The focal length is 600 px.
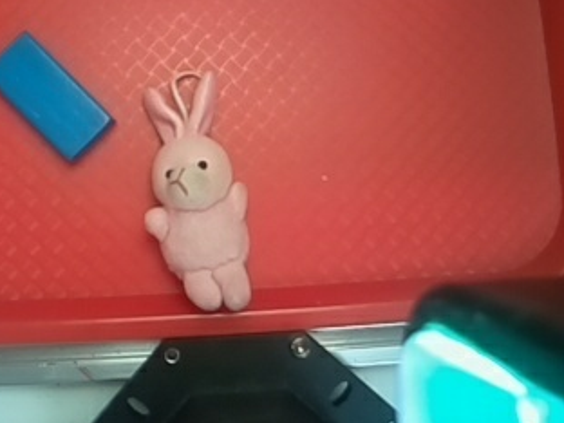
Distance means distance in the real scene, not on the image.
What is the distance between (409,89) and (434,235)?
0.072 m

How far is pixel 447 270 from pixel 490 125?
7.4 centimetres

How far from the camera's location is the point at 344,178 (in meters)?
0.291

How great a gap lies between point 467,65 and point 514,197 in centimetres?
6.8

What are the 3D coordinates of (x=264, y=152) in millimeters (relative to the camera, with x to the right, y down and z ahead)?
(-8, -28, 286)

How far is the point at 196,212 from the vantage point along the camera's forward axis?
0.251m

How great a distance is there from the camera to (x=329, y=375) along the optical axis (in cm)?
25.6

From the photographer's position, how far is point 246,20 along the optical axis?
286 mm

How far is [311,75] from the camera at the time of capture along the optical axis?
290 millimetres

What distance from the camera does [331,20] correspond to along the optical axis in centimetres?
29.2

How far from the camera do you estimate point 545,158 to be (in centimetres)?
30.8

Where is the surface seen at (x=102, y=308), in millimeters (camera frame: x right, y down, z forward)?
(-80, 44, 265)

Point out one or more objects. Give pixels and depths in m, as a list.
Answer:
- pink bunny (196, 196): 0.248 m

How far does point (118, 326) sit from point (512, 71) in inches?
8.92

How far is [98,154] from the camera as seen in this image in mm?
274
